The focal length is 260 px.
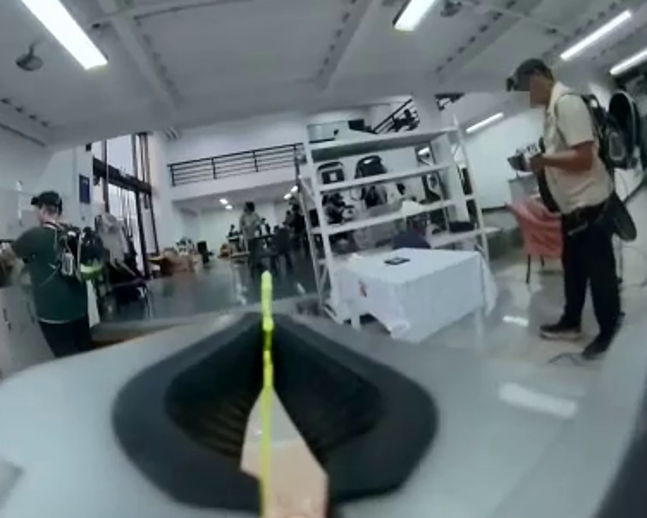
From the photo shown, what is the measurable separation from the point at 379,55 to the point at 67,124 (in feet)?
13.45

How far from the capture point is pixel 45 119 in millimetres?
1646

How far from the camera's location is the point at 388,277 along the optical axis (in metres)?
1.44

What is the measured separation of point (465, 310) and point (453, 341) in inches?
27.18

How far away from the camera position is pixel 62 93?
140.9cm

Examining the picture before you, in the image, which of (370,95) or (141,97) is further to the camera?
(370,95)

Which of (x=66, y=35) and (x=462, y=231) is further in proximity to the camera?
(x=462, y=231)

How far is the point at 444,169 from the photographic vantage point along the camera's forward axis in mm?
3130

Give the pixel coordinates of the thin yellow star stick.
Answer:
(265, 408)

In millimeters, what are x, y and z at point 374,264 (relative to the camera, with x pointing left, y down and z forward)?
(-347, 39, 1852)

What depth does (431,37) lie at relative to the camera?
2331 mm

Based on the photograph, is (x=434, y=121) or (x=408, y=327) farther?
(x=434, y=121)

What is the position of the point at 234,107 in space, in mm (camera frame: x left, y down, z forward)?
(1008, -1777, 2585)

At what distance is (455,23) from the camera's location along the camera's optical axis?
2.10m

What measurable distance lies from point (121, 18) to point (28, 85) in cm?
147.4

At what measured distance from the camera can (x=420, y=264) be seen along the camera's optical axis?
1575mm

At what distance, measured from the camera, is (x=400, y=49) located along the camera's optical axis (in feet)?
8.18

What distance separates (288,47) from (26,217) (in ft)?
10.34
